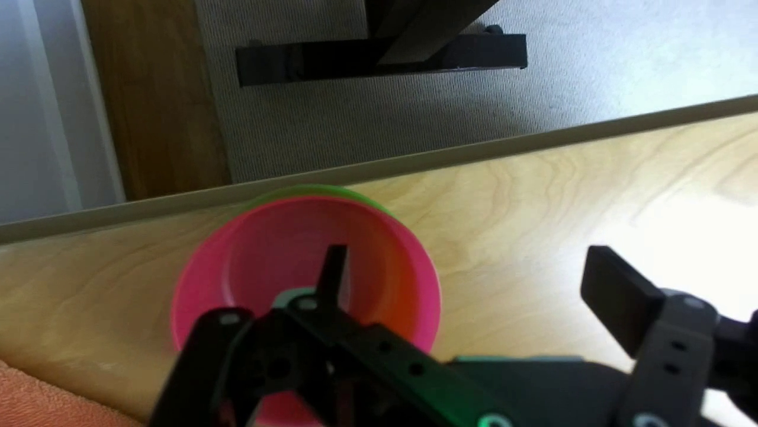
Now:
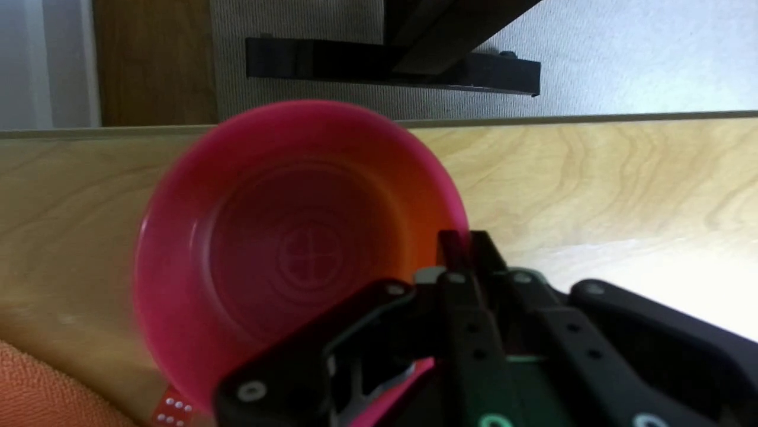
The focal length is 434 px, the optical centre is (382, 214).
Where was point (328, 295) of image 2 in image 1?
hidden
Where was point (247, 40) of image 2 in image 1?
[237, 50]
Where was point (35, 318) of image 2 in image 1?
[83, 368]
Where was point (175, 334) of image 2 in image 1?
hidden
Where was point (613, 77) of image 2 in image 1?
[604, 37]
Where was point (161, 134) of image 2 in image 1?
[156, 217]
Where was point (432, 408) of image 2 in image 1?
on the gripper
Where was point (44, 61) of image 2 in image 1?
[54, 98]
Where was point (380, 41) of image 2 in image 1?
[365, 33]
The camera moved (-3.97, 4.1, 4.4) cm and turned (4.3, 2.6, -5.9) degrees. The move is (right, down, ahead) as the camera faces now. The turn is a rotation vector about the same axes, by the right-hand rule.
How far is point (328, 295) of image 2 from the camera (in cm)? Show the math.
In image 1: hidden, so can't triangulate
Depth ~ 19.2 cm
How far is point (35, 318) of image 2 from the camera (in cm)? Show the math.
In image 1: (83, 368)
Lens distortion: small
With the camera's turn undone = (83, 368) rotated by (-4.3, -2.6, 5.9) degrees = (27, 377)
Shift in y = 377 - 318 = 59 px
Pixels from centre = 377 - 214 = 163 px
Depth = (focal length * move down - pixels from centre * move ahead) / shift = (434 * 4.1 - 163 * 4.4) / 59 = (1779.4 - 717.2) / 59 = 1062.2 / 59 = 18.0 cm
